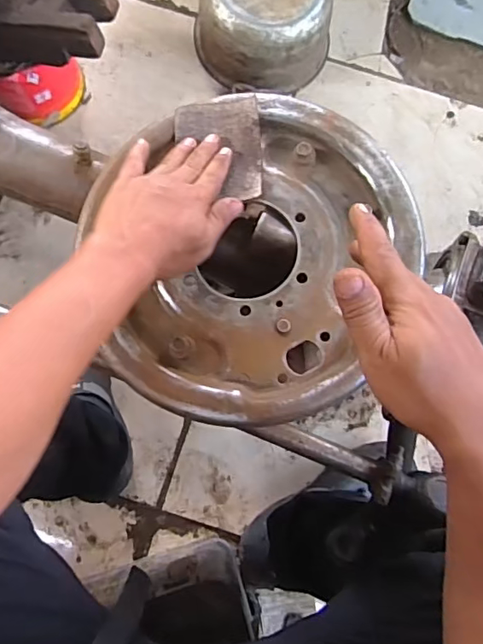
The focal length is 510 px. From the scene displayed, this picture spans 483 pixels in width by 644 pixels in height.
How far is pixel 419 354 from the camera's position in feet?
0.941

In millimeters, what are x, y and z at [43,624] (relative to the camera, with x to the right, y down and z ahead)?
(-142, 216, 367)

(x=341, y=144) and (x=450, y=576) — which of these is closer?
(x=450, y=576)

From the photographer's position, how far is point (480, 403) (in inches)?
10.94

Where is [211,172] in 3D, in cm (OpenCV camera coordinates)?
(-2.7, -13.3, 45.5)

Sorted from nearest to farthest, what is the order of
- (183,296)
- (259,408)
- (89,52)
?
(259,408)
(183,296)
(89,52)

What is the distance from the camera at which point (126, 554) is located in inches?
28.67

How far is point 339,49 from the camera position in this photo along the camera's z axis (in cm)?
88.9

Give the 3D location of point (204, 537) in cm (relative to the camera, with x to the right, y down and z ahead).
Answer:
(-5.3, 30.8, 73.5)

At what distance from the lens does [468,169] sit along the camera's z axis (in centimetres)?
85.5

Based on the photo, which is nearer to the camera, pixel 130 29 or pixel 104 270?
pixel 104 270

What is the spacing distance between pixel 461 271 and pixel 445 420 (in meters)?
0.208

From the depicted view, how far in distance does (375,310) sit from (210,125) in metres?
0.277

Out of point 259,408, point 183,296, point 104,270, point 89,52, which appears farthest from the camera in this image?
point 89,52

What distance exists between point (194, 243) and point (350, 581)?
308 millimetres

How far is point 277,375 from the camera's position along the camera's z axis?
0.429 m

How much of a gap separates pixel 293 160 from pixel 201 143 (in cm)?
8.6

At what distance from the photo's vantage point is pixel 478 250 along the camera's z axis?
444 mm

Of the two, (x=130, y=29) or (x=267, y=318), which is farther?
(x=130, y=29)

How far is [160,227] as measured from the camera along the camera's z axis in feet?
1.288

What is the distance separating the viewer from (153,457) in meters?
0.758

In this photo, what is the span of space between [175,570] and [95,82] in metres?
0.760
